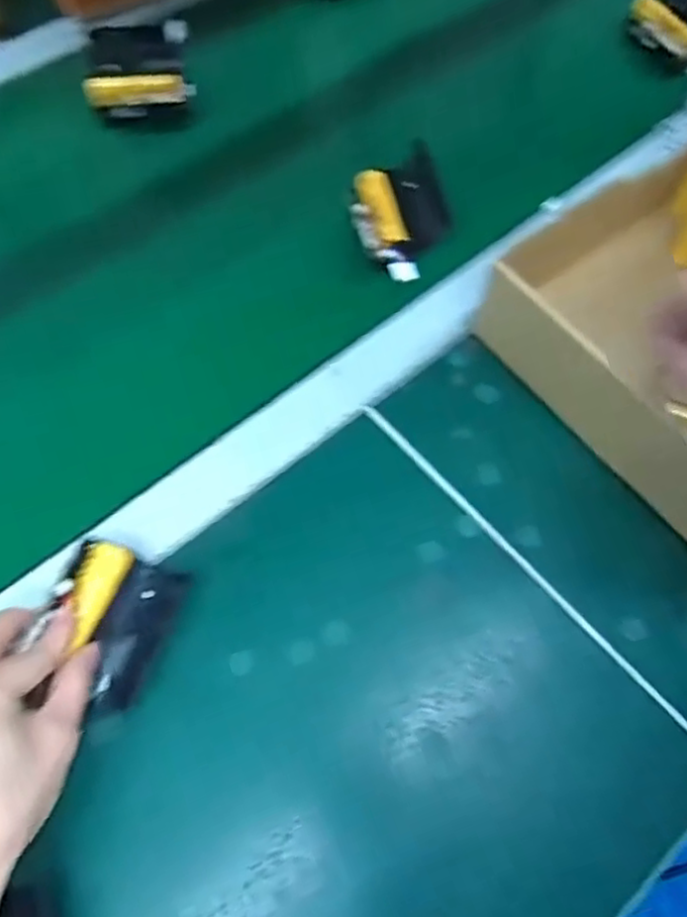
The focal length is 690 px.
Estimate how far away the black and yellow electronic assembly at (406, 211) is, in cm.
50.2
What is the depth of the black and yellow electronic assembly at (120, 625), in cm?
37.3
